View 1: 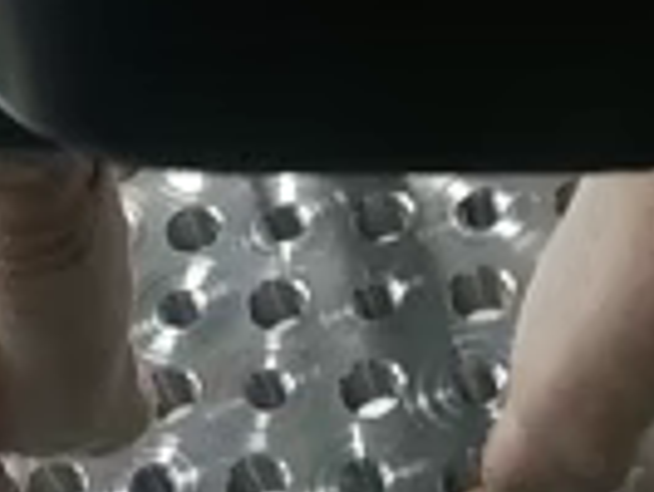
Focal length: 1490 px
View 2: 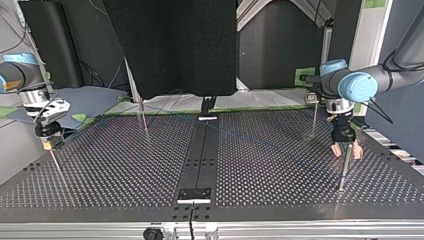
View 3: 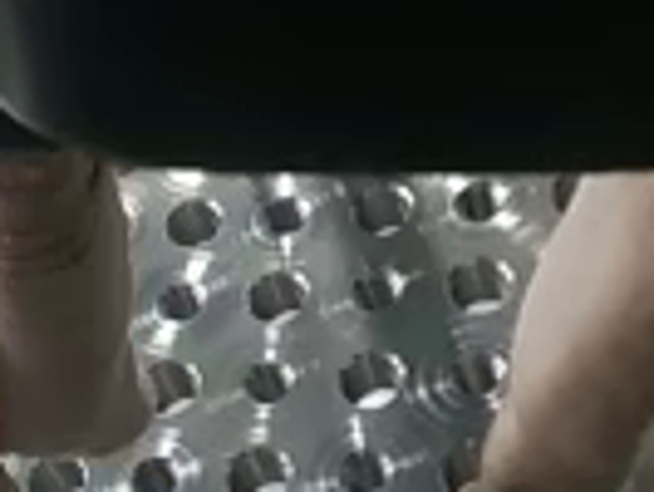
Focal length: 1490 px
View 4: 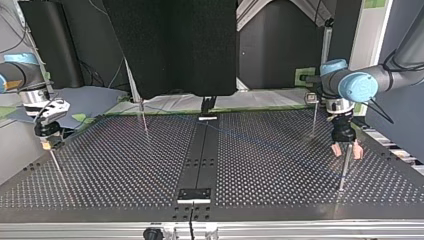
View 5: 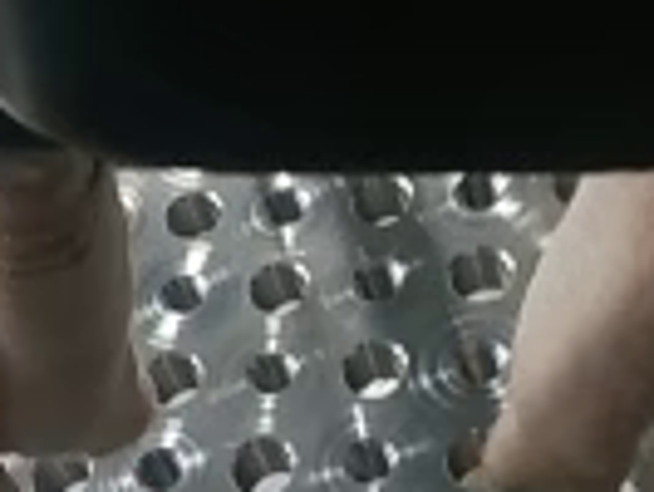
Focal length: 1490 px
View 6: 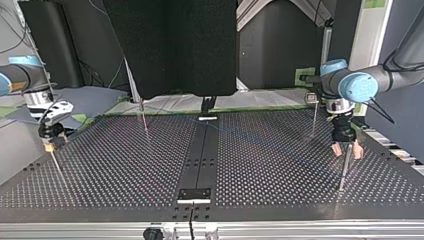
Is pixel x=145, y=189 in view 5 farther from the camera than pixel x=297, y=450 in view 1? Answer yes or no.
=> yes
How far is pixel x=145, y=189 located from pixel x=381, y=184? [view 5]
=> 3.7 cm
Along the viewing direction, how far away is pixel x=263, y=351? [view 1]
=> 20.4 cm
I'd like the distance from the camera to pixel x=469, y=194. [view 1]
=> 21.3 cm
